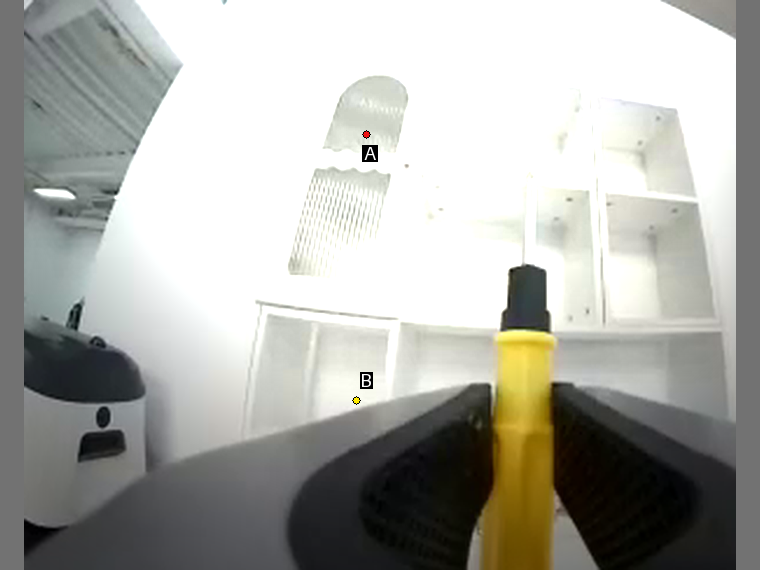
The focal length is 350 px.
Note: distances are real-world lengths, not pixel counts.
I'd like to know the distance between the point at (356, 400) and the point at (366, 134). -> 0.676 m
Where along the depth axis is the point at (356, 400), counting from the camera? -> 0.981 m
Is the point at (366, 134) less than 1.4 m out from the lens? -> Yes
